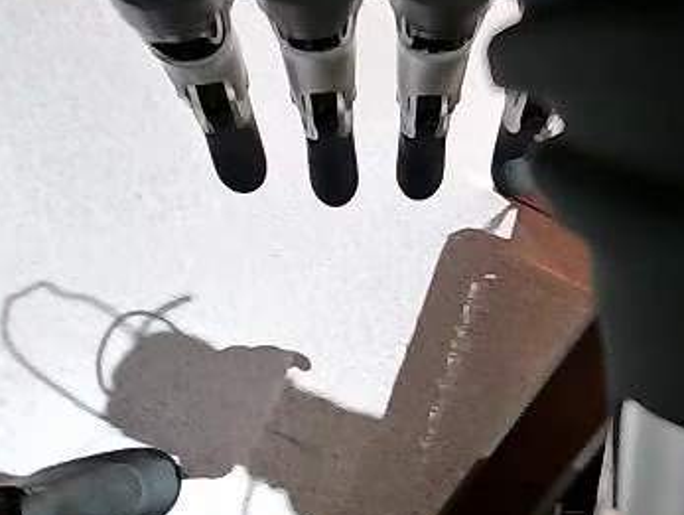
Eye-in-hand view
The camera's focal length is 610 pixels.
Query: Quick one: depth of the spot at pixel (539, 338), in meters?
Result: 0.572 m.
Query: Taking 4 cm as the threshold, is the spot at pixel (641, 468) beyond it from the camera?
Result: Yes.
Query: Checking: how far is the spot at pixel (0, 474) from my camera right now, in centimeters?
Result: 44.2 cm.
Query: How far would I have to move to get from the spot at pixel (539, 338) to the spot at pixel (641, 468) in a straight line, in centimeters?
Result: 52.7 cm.
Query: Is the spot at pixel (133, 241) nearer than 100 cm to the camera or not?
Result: Yes.
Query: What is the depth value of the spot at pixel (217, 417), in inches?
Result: 19.3 in.
